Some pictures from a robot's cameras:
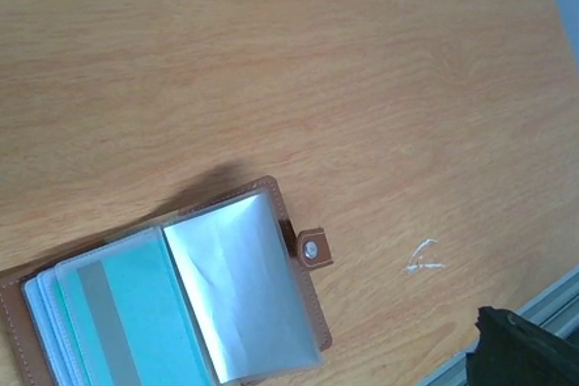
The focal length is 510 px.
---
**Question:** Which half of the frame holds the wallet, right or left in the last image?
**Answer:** left

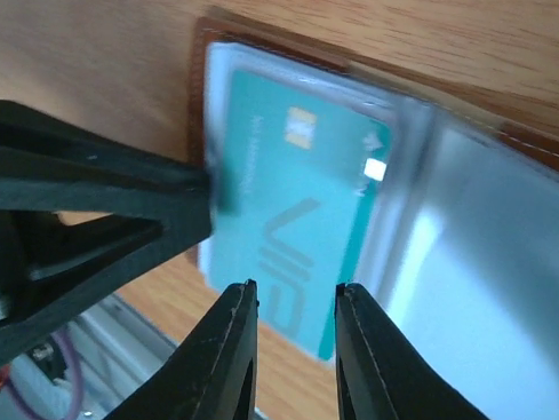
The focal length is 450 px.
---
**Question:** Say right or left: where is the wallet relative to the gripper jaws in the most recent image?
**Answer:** right

